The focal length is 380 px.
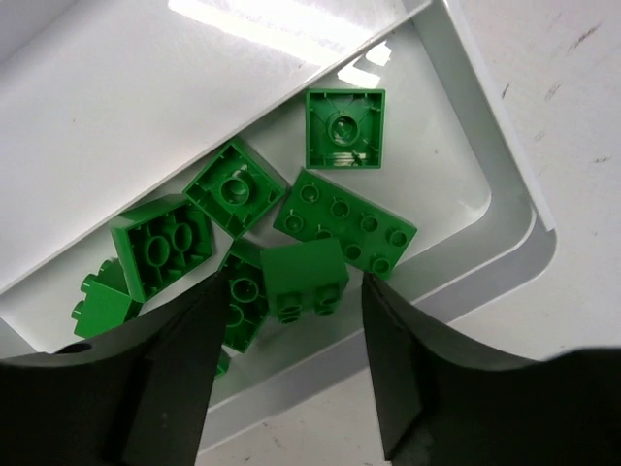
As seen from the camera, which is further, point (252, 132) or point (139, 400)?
point (252, 132)

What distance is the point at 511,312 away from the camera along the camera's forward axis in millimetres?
220

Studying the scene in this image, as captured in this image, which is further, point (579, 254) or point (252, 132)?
point (579, 254)

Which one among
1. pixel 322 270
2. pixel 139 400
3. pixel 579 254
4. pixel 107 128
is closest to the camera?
pixel 139 400

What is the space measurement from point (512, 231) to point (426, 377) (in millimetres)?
124

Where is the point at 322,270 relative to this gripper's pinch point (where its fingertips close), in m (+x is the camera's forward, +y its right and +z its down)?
(0.002, 0.011, -0.004)

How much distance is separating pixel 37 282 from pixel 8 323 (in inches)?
1.33

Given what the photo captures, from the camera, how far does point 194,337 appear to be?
0.348 ft

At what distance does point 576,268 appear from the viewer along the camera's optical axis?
0.211 meters

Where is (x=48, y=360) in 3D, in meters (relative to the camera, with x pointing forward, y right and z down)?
(0.064, -0.044, 0.021)

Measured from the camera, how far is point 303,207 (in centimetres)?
17.9

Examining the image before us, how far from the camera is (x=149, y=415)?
0.254ft

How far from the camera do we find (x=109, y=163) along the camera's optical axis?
180 millimetres

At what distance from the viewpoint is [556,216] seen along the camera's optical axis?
200 mm

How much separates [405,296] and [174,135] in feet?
0.430

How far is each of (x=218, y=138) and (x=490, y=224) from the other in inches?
5.35

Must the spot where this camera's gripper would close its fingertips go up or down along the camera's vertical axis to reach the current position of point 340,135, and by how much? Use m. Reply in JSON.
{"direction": "up", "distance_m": 0.060}

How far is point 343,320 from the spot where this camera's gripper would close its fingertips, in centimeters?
5.1

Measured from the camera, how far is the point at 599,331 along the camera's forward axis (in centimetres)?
22.7

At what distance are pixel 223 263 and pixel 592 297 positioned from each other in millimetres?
210

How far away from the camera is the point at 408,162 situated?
183mm

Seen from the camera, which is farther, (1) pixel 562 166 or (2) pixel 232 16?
(1) pixel 562 166

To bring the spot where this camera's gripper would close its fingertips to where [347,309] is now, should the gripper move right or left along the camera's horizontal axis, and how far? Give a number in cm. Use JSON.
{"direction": "right", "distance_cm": 2.5}

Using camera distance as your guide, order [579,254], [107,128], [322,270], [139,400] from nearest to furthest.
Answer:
[139,400], [322,270], [107,128], [579,254]

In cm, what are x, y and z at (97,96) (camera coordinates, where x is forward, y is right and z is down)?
(17.0, -9.6, -6.4)

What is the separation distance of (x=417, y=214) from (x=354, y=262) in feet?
0.133

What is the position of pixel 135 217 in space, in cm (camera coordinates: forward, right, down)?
(14.9, -6.9, -0.8)
